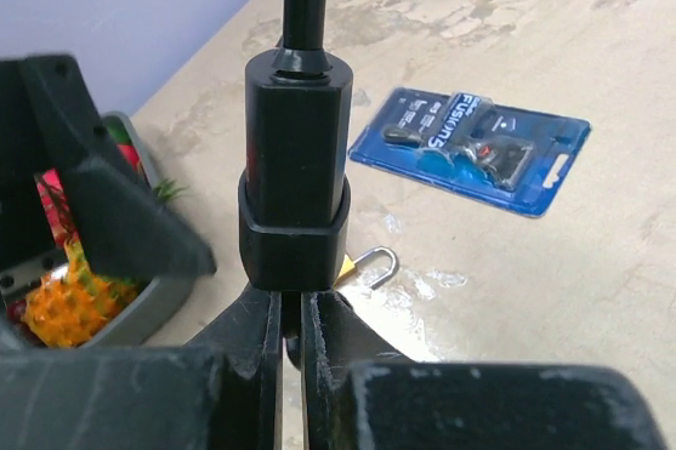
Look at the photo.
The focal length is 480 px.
Report the depth value at the padlock. Use inches. No need to be exact.
~17 inches.
Determine the physical width of the blue blister pack. Use inches. No need to be exact.
~4 inches.
How far from the blue blister pack located at (501, 155) is the padlock located at (378, 251)? Use inches. No need to be exact.
~5 inches.
Need to know how long the blue blister pack is before moving on. Use inches. No need to be exact.
~8 inches.
camera to the blue blister pack distance pls
Use inches. No need to be exact.
~16 inches.
